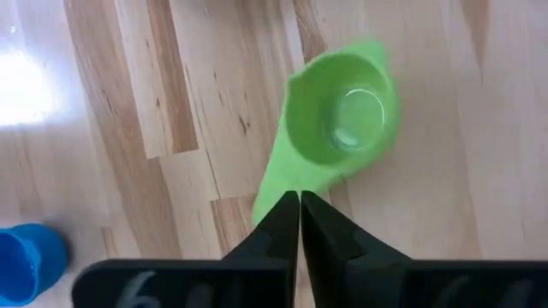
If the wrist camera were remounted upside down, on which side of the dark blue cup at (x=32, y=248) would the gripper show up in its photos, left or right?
Left
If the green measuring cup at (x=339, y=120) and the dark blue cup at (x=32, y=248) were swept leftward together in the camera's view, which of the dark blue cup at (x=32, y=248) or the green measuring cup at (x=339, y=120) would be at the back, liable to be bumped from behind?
The green measuring cup
